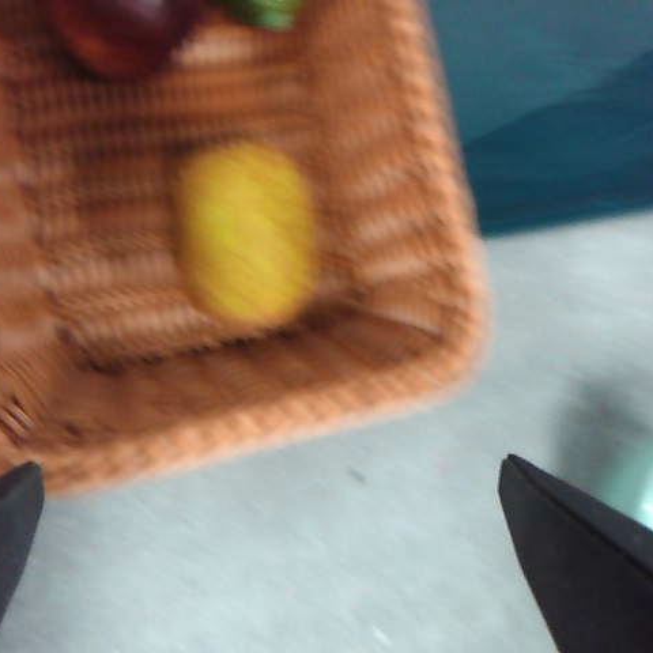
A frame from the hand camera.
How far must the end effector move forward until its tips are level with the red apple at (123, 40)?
14.2 centimeters.
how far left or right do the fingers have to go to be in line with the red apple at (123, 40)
5.6 centimeters left.
